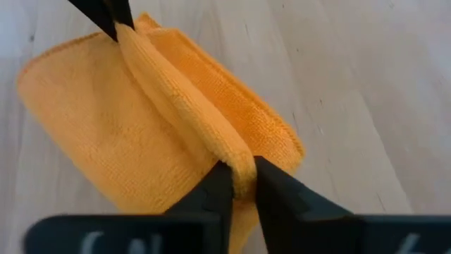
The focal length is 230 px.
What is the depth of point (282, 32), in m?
0.18
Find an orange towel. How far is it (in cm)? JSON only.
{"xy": [144, 110], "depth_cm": 13.6}
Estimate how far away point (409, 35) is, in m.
0.19
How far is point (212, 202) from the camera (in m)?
0.06
